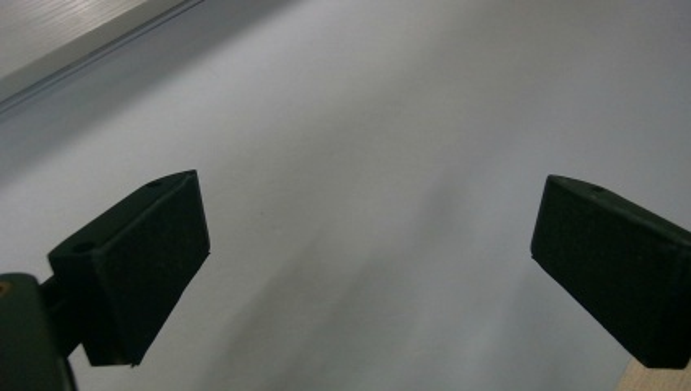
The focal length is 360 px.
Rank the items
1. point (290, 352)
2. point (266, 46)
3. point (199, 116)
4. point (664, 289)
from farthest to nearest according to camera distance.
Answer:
point (266, 46) > point (199, 116) > point (290, 352) > point (664, 289)

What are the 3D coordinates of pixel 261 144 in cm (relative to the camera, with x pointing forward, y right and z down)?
(16.3, -3.9, -2.4)

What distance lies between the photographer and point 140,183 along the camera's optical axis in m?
0.153

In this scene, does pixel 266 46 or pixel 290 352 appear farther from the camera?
pixel 266 46

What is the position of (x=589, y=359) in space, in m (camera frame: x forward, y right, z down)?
(0.120, 0.083, 0.056)

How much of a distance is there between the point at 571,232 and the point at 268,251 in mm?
101

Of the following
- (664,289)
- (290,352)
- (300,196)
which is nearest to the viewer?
(664,289)

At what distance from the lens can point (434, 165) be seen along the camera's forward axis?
157mm

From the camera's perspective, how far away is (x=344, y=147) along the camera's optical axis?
16.2 cm

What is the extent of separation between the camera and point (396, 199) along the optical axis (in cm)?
14.9

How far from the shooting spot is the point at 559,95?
0.580ft

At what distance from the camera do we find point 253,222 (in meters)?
0.144

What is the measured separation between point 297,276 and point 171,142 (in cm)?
8.8

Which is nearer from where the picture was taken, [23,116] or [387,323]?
[387,323]

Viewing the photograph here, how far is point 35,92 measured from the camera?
0.175 m

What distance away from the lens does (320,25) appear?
20.2 centimetres

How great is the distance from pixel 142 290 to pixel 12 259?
0.111 metres

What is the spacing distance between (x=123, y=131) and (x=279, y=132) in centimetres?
7.4

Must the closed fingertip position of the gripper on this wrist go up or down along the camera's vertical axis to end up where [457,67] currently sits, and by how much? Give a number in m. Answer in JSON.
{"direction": "up", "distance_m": 0.070}

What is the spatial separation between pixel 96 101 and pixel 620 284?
0.217m

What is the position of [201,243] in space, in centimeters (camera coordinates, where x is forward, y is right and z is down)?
(9.4, -3.9, 1.3)

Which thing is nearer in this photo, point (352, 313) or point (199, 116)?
point (352, 313)

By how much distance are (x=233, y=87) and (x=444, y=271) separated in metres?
0.134

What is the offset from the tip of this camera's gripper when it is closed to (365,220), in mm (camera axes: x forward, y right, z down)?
(33, -2, 8)

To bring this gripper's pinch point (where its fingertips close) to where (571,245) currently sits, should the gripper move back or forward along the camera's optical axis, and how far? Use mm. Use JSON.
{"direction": "back", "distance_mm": 30}

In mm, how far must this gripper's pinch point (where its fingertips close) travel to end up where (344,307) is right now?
43

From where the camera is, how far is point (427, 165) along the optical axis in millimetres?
157
